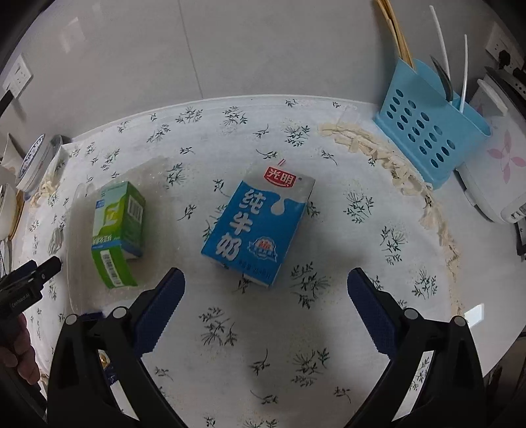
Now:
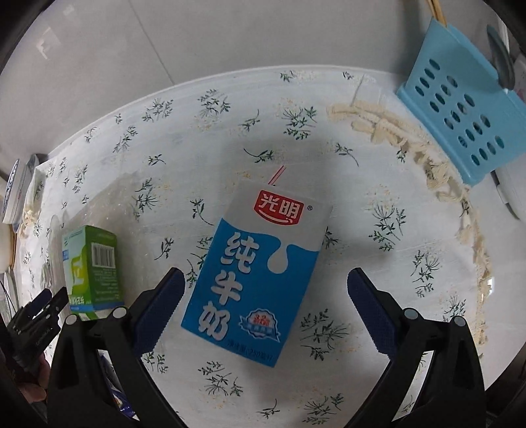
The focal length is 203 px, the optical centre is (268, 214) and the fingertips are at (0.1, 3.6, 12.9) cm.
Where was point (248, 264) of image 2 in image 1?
[257, 208]
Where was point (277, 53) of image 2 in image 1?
[285, 84]
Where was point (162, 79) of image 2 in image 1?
[195, 92]
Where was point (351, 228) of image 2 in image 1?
[330, 205]
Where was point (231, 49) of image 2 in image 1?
[252, 78]
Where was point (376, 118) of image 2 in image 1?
[353, 135]
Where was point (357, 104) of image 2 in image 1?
[340, 124]
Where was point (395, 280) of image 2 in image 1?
[366, 247]
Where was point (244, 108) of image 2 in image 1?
[257, 123]
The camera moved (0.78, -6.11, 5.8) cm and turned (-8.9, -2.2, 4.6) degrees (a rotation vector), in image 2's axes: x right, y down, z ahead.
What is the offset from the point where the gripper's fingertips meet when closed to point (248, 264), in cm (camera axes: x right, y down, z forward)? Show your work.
Same point in image 1: (257, 208)
Lens distortion: small
Corrected for the turn = (257, 208) rotated by (8.9, 2.2, -4.6) degrees = (263, 177)
Shift in y = 177 - 264 = -87 px
Pixels from centre = 177 - 214 = -37 px
Depth = (focal length * move down - pixels from centre * move ahead) / shift = (203 * (-6.11) - (-37) * 5.8) / (-87) = (-1240.33 - (-214.6)) / (-87) = -1025.73 / (-87) = 11.8 cm
Right of the camera = (x - centre x) * depth / focal length = (248 - 268) * 11.8 / 203 = -1.2 cm
Down from the camera = (y - centre y) * depth / focal length = (264 - 214) * 11.8 / 203 = 2.9 cm
From the fingertips = (right, down, depth) - fingertips = (-1.2, 2.9, 11.8) - (0.1, 3.6, 12.9) = (-1.3, -0.7, -1.1) cm
Is that point where the fingertips would close? maybe
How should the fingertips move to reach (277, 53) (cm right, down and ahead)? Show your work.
Same point in image 1: (285, 84)
Lens distortion: too large to triangulate
Depth by eye: about 18.8 cm
Right of the camera: about 1.1 cm
Down from the camera: about -19.5 cm
From the fingertips = (right, down, depth) - fingertips = (1.1, -19.5, 18.8) - (0.1, 3.6, 12.9) = (1.0, -23.1, 5.9) cm
Is that point where the fingertips would close? no
